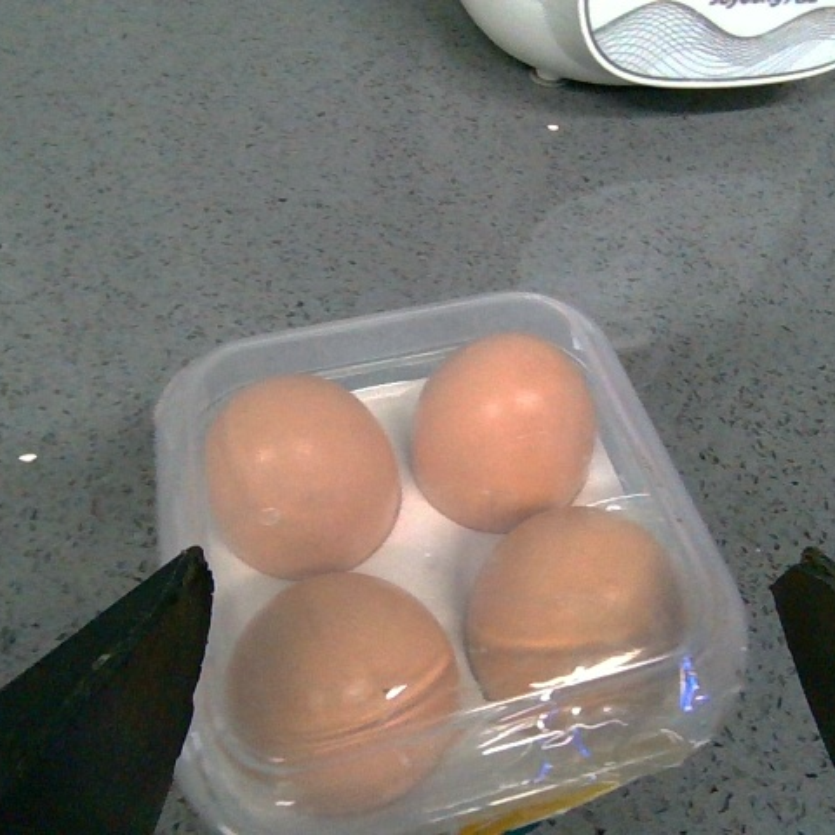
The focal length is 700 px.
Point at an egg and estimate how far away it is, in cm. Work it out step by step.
Location: (505, 416)
Endpoints: (487, 531), (520, 334)
Apparent span = sqrt((520 - 487)^2 + (531 - 334)^2) = 200 px
True span: about 4.2 cm
Distance = focal length * true span / apparent span = 700 * 4.2 / 200 = 14.7 cm
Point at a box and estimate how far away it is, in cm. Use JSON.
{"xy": [540, 729], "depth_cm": 11.9}
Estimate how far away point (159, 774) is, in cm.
8.4
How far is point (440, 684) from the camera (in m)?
0.116
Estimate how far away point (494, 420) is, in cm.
14.0
